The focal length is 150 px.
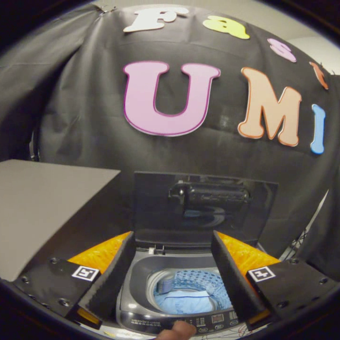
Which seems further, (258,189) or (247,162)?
(247,162)

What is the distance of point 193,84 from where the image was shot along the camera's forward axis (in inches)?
16.49

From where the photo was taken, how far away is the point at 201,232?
345mm

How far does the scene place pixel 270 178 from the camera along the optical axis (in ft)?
1.705

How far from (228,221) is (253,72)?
23.04 inches

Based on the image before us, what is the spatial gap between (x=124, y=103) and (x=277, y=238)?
1.025 meters

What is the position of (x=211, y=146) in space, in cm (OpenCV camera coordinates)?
(13.3, -8.8, 48.5)

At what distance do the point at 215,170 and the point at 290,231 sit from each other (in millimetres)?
687

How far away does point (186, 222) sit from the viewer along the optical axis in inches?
13.28

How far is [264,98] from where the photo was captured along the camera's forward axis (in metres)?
0.423

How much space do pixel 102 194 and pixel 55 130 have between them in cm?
43.1

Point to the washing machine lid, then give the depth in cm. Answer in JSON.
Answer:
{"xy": [203, 208], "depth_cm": 32.4}

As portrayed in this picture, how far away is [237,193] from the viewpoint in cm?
31.7

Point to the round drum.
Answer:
(161, 283)

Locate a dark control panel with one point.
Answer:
(213, 321)

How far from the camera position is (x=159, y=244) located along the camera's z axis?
350mm

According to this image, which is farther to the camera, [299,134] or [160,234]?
[299,134]

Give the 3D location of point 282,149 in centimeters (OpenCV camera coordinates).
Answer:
(43.4, -10.0, 48.4)

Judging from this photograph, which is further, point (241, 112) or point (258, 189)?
point (241, 112)

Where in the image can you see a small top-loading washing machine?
[175,302]

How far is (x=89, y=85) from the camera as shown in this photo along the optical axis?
0.415 m
